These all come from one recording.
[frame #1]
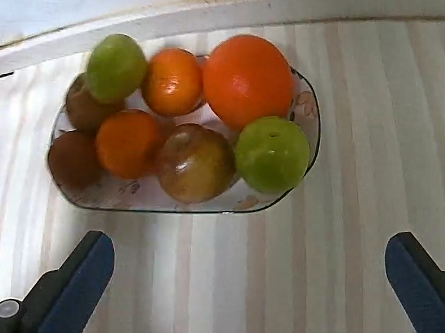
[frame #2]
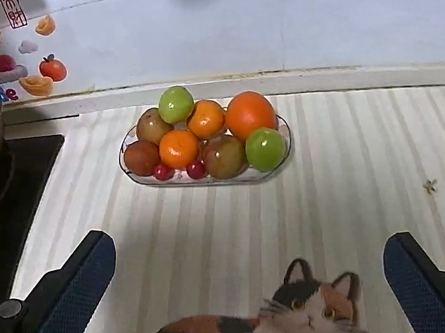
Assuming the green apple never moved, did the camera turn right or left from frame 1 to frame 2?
Right.
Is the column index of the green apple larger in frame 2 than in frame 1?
No.
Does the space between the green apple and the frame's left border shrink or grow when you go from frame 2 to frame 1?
Grow.
